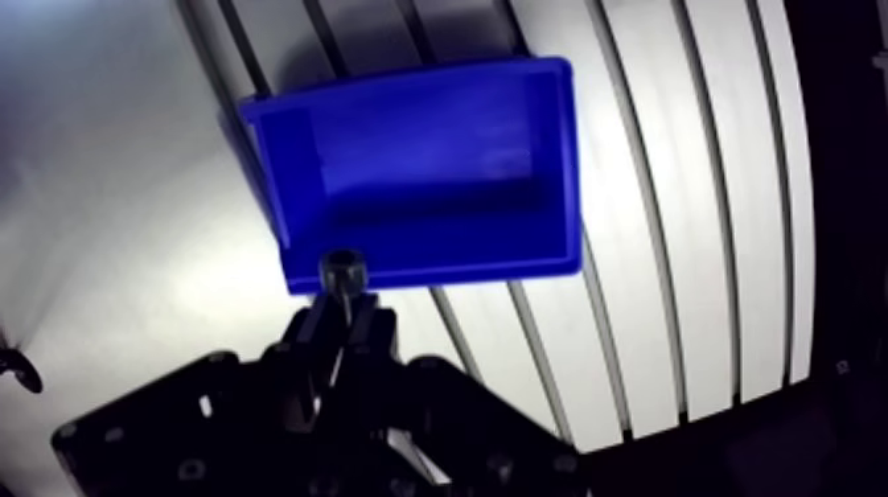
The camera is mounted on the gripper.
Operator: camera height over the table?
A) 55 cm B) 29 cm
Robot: B
